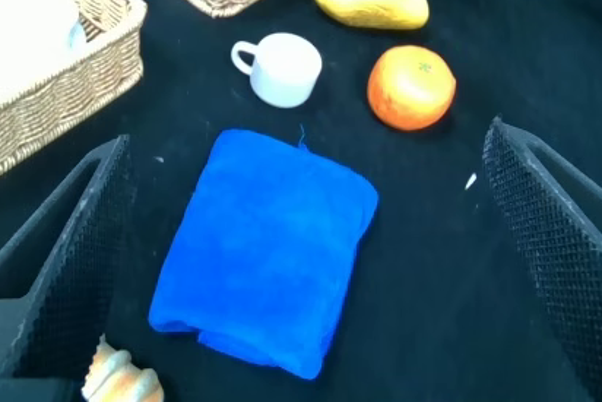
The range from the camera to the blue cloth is 11 inches.
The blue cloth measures 5 inches across.
